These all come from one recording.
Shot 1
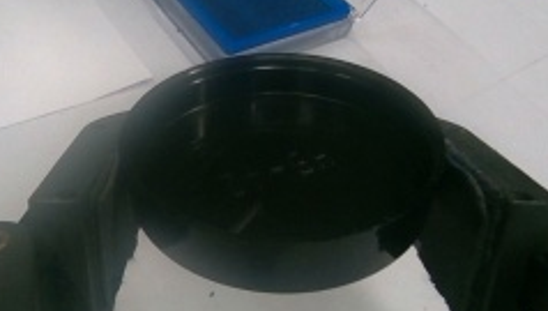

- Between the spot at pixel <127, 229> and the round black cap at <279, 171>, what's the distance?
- The distance is about 3.5 cm.
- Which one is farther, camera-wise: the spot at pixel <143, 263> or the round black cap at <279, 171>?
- The spot at pixel <143, 263> is further.
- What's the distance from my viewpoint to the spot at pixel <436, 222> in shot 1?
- 9.7 cm, roughly.
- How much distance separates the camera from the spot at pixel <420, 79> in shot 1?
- 27.2 cm from the camera.
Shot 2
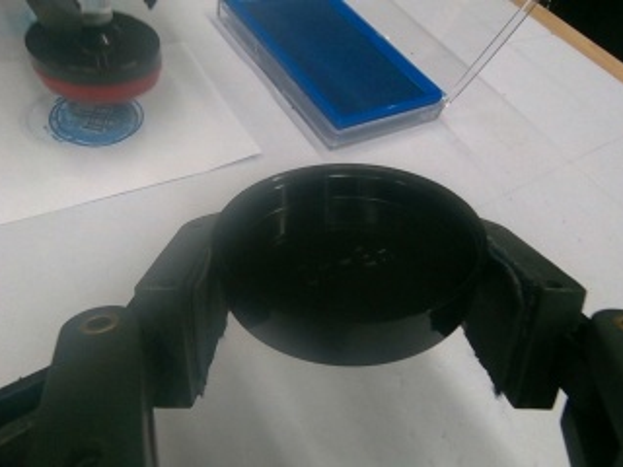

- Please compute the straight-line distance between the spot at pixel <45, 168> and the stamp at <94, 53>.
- Roughly 5.6 cm.
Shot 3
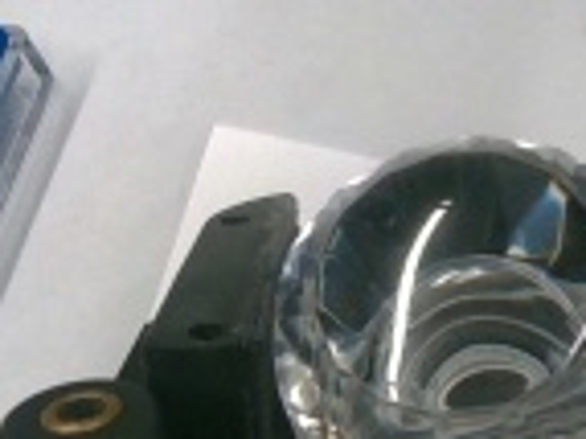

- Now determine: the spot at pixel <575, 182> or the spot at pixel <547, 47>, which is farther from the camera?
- The spot at pixel <547, 47> is more distant.
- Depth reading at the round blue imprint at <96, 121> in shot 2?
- About 20.1 cm.
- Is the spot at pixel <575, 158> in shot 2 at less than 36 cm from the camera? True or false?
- True
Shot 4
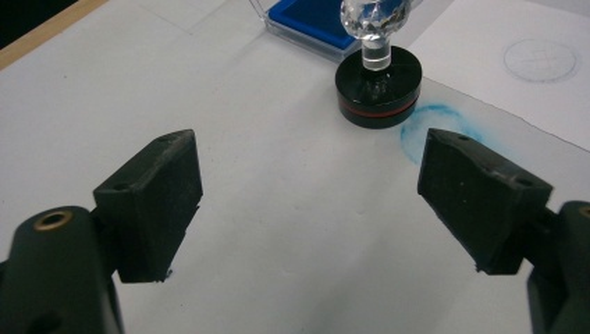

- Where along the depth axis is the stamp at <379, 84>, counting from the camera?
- I'd estimate 17.8 cm.
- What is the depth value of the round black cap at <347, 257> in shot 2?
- 11.3 cm from the camera.
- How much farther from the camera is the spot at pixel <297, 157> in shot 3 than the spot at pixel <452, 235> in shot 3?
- Something like 6.0 cm.
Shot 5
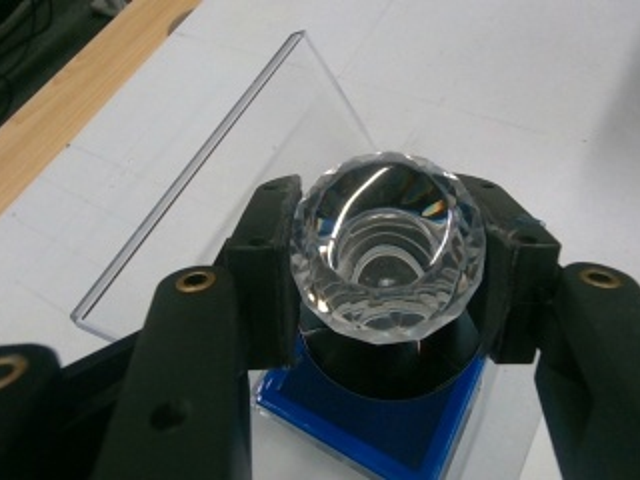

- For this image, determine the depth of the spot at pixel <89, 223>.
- Around 27.5 cm.
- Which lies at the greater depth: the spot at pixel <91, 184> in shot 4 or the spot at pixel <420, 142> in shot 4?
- The spot at pixel <91, 184> in shot 4, by depth.
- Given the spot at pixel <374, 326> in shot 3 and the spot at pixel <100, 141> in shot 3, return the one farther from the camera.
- That's the spot at pixel <100, 141> in shot 3.
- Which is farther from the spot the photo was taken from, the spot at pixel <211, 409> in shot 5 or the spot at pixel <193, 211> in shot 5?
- The spot at pixel <193, 211> in shot 5 is the farther one.
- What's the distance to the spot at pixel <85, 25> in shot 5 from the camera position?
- Maybe 157.7 cm.
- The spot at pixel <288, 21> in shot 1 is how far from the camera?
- Estimated at 24.8 cm.
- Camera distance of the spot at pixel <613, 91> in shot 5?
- 24.1 cm from the camera.
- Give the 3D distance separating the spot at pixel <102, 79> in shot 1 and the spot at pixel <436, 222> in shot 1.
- I'd say 16.0 cm.
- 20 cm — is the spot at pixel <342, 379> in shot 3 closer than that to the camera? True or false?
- True
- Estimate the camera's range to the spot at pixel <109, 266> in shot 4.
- Close to 6.5 cm.
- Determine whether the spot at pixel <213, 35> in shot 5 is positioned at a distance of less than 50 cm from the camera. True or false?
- True
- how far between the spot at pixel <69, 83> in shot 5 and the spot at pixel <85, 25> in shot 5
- About 149.5 cm.
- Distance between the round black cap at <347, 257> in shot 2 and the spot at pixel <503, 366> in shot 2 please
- 4.6 cm
